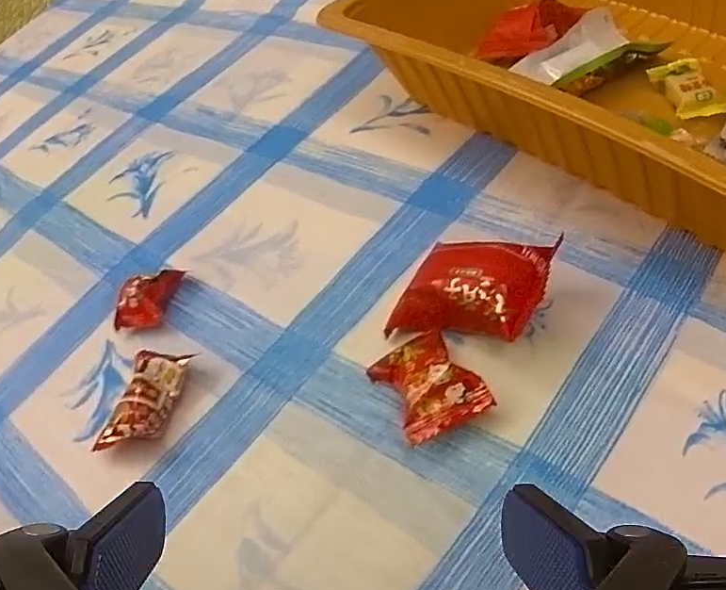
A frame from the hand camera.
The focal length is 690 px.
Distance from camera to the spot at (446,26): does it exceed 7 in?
yes

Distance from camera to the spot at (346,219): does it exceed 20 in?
no

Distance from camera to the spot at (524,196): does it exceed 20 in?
no

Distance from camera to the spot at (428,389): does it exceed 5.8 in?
yes

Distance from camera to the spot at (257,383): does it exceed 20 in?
no

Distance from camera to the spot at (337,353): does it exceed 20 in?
no

